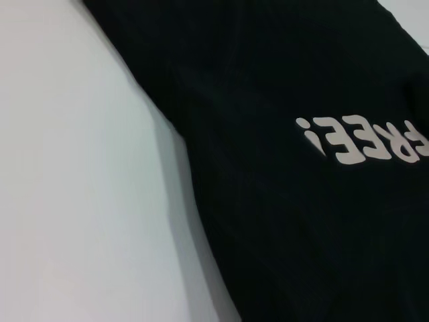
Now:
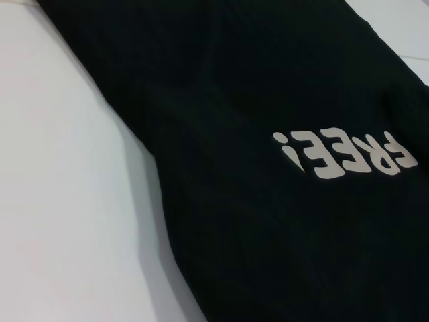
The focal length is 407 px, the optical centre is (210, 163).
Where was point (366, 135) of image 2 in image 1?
[387, 123]
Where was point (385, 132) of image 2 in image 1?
[405, 121]
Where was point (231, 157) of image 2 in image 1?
[256, 140]
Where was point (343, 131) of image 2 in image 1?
[364, 118]
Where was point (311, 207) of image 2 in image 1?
[332, 190]
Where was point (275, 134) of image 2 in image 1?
[297, 119]
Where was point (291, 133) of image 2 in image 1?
[314, 119]
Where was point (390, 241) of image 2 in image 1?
[408, 225]
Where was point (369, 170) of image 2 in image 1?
[389, 156]
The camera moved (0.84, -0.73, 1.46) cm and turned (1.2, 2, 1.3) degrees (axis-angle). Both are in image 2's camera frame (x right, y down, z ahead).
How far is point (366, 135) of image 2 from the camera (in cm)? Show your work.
Same point in image 1: (387, 123)
Lens distortion: small
With the camera's turn undone = (387, 123) rotated by (-1.2, -2, -1.3) degrees = (369, 128)
Disparity in y = 128 − 135 = -7 px, too small to triangulate
Depth ≈ 41.8 cm
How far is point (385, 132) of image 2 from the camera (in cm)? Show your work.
Same point in image 1: (405, 121)
Lens distortion: small
With the camera's turn undone = (405, 121) rotated by (-1.2, -2, -1.3) degrees = (387, 126)
Disparity in y = 126 − 132 = -6 px, too small to triangulate
Depth ≈ 44.1 cm
